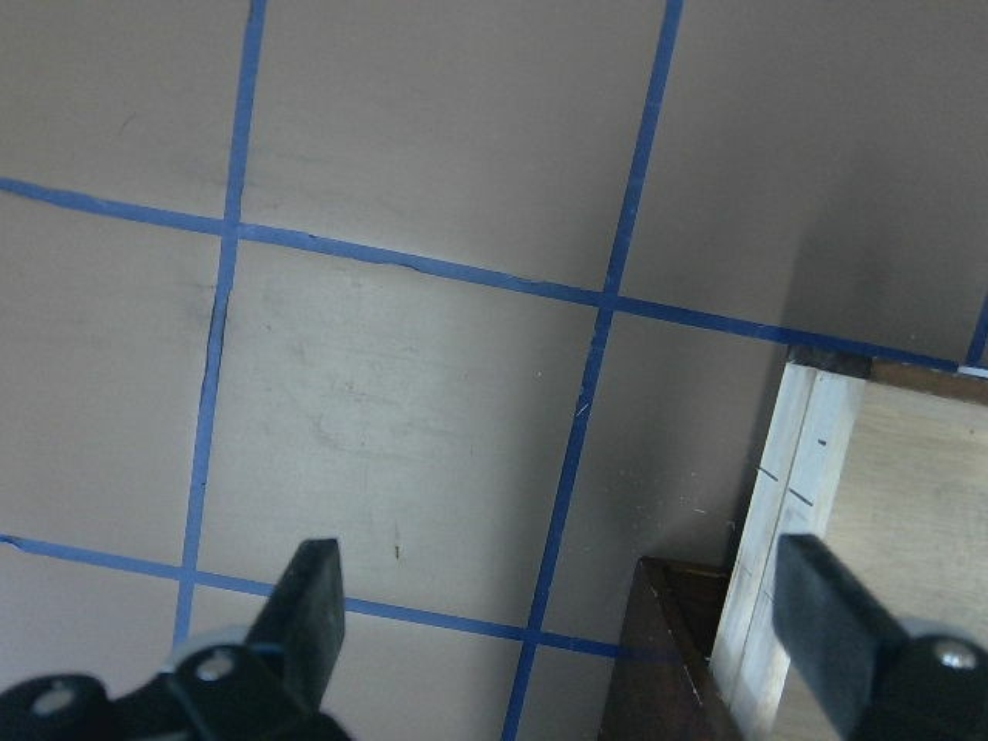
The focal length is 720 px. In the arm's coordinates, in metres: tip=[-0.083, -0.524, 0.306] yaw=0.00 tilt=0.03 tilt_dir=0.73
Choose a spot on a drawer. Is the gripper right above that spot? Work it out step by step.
Drawer: at (667, 656)
Where the gripper would land: (523, 342)
Gap right in the picture ~ 0.074 m
Gap up in the picture ~ -0.160 m
Picture right, in the arm's axes = (cos(yaw), sin(yaw)) = (cos(0.00), sin(0.00)) = (1.000, 0.000)
Picture up, in the arm's axes = (-sin(yaw), cos(yaw)) = (0.000, 1.000)
Move = gap right * picture right + gap up * picture up = 0.074 * (1.000, 0.000) + (-0.160) * (0.000, 1.000) = (0.074, -0.160) m
Goal = tip + move = (-0.083, -0.524) + (0.074, -0.160) = (-0.009, -0.684) m
Distance to move = sqrt(0.074**2 + (-0.160)**2) = 0.176 m
Lined up (within 0.02 m)? 0.176 >= 0.02, so no
